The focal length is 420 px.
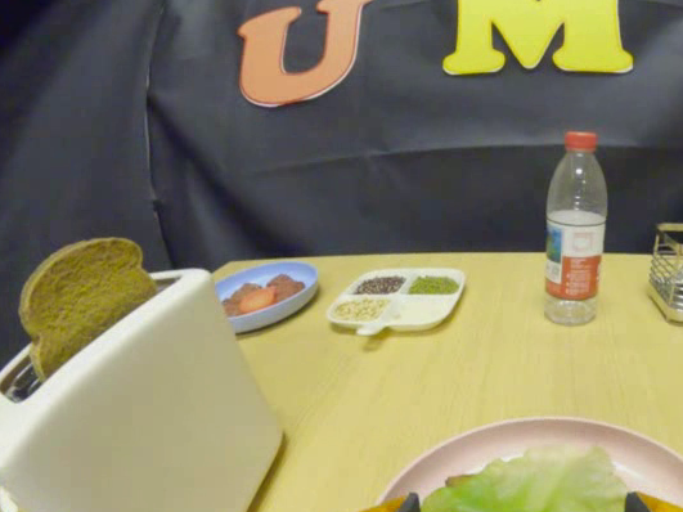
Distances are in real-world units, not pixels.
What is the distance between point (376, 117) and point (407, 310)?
0.502m

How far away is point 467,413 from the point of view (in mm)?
300

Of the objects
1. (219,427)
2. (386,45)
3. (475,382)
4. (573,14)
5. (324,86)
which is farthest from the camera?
(324,86)

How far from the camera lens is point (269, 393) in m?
0.392

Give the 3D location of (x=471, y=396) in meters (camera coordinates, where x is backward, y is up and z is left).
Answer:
(-0.321, -0.137, -0.105)

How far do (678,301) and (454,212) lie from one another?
494mm

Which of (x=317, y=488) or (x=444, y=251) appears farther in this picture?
(x=444, y=251)

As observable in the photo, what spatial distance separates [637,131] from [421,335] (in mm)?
600

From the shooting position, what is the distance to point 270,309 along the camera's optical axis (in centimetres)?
53.0

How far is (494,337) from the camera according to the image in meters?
0.408

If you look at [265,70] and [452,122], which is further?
[265,70]

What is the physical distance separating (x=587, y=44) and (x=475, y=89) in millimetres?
242

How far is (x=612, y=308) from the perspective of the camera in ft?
1.370

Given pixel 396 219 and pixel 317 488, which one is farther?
pixel 396 219

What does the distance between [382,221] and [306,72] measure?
42.4cm

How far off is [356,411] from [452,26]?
78.5cm

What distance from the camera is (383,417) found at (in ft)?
1.053

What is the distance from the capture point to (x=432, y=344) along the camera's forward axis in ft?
1.387

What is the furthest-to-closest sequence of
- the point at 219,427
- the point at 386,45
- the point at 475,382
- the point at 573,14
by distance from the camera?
1. the point at 386,45
2. the point at 573,14
3. the point at 475,382
4. the point at 219,427

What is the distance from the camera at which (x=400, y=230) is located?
2.752 ft

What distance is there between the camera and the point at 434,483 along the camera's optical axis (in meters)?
0.215

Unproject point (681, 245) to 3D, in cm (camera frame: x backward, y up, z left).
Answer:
(-32.5, 2.7, -34.3)

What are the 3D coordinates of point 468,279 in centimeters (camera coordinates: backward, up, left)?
(-58.2, -3.9, -18.5)
